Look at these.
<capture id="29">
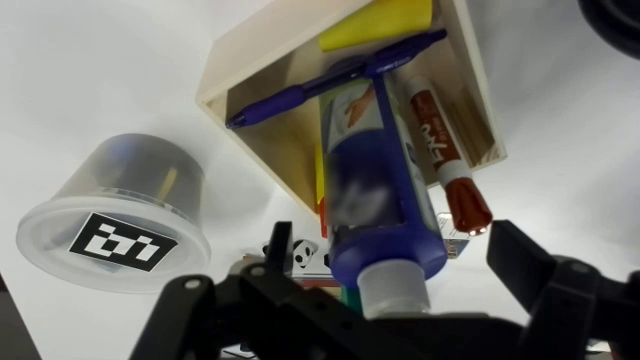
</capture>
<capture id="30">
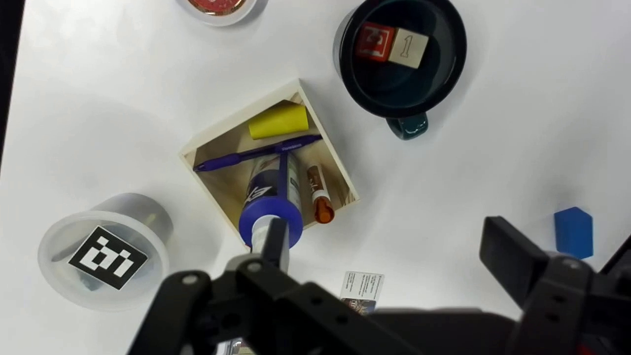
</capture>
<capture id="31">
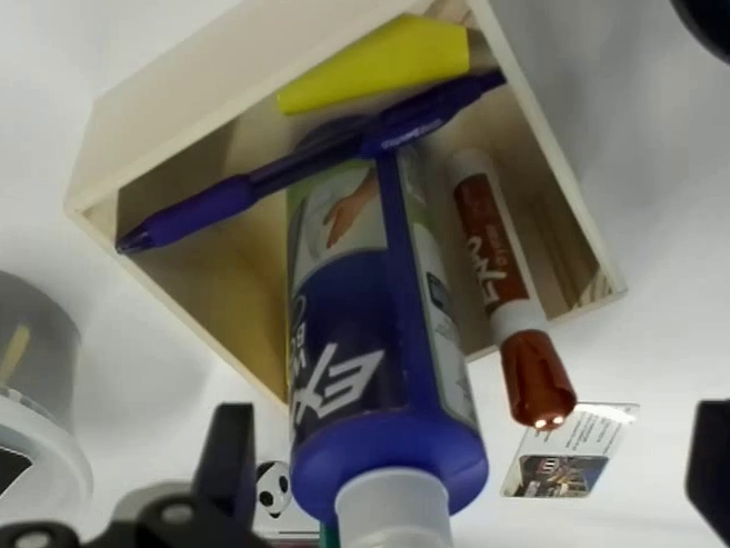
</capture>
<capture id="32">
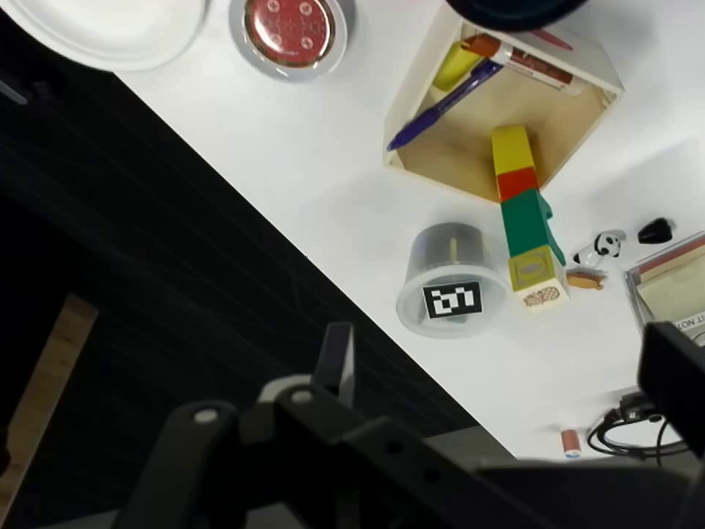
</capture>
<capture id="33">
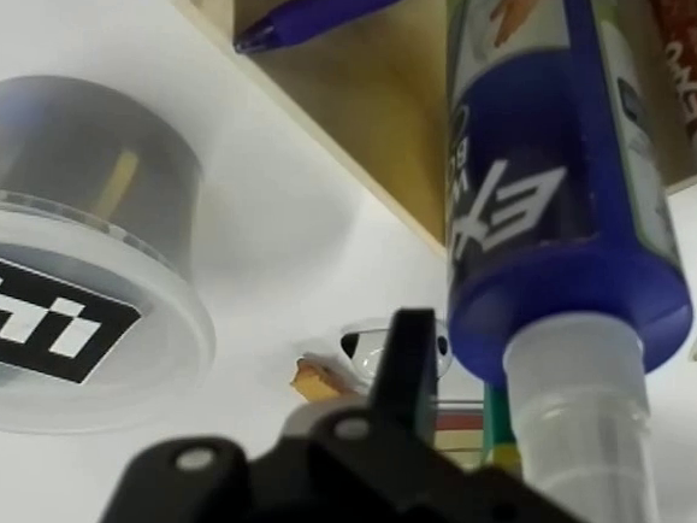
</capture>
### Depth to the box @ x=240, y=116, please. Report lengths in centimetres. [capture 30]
34.7

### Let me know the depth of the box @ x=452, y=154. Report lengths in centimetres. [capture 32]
45.7

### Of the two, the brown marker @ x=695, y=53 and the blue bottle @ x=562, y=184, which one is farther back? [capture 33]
brown marker

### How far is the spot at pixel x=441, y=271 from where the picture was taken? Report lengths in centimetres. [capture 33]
38.0

